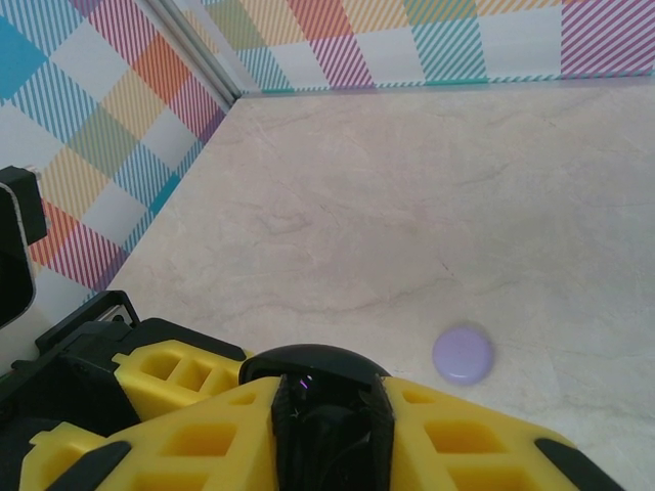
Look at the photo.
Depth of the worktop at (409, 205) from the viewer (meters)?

0.472 m

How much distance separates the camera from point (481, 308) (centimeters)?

37.4 cm

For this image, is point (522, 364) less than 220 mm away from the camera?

no

